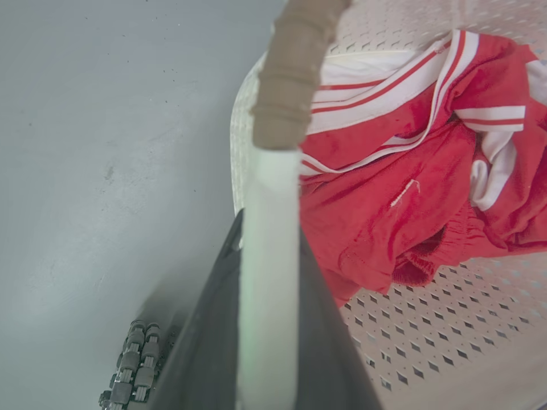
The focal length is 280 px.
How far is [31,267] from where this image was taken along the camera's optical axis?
40.7 cm

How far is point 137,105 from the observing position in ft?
1.280

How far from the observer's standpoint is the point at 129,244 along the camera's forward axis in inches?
17.07

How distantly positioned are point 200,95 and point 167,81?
51mm

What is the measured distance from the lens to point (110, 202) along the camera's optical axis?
41.5 cm

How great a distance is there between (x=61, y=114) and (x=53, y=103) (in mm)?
18

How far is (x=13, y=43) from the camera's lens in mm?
346

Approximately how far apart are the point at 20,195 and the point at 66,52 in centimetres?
21.0

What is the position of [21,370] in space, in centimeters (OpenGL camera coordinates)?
(-40.2, -26.6, -42.9)

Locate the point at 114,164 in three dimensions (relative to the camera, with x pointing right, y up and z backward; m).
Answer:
(-0.231, 0.059, -0.403)

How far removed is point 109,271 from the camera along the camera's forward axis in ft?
1.427

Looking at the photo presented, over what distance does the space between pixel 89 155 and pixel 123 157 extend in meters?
0.046

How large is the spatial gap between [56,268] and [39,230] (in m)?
0.062

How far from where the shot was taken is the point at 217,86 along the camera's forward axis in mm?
396

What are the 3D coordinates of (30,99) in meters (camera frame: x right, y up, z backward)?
(-0.332, 0.144, -0.365)

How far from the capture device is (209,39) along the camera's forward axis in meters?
0.387

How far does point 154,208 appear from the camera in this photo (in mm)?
422

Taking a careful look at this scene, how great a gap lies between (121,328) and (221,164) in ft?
1.042
